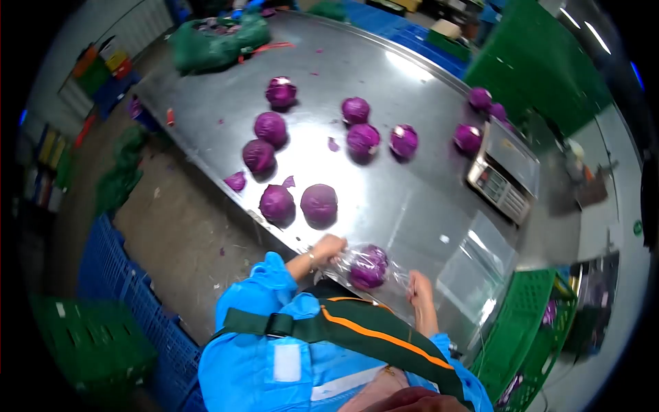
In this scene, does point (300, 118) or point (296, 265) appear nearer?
point (296, 265)

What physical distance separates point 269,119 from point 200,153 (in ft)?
1.09

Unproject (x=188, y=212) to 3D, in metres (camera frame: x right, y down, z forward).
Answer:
(-1.249, 0.109, 1.467)

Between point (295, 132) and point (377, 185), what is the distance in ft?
1.15

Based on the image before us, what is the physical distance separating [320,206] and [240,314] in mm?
360

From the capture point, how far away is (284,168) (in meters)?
0.72

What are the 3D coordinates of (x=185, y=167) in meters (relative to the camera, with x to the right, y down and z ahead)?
(-1.423, -0.306, 1.606)

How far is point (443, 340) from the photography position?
0.34m

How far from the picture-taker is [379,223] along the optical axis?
2.127ft

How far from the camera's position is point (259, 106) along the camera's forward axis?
77.4 centimetres

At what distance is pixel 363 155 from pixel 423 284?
1.493ft

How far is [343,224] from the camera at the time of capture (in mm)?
635

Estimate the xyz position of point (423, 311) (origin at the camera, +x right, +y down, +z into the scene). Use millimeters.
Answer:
(208, 270, 426)

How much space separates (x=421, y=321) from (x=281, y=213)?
46.1cm

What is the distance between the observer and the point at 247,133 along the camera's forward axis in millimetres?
726

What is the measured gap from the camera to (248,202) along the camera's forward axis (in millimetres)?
625

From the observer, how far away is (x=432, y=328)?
39.0cm

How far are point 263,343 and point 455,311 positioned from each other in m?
0.66

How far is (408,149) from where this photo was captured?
64.7cm
